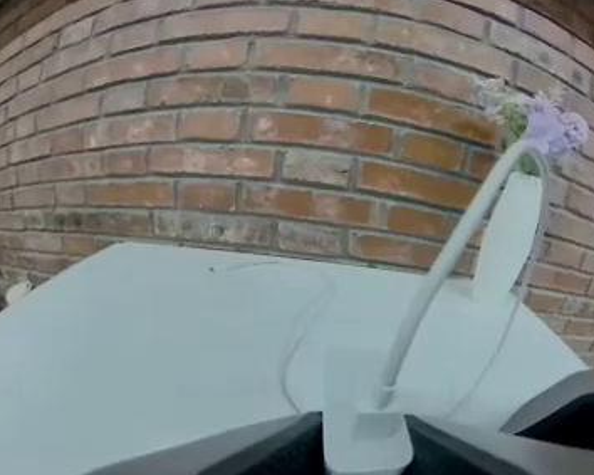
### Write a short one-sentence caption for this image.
A robot gripper works over a white tabletop in front of a brick wall.

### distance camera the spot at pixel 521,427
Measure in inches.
3.1

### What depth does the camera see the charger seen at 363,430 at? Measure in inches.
3.1

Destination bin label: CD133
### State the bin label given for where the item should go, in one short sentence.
The item should go to the bin labelled CD133.

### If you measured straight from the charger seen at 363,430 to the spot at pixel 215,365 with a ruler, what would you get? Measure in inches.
6.8

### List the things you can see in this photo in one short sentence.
There is a white table, a brick wall, a white vase with flowers, and a white block with a cable.

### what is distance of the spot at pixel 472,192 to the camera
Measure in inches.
14.7

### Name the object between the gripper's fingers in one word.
Charger

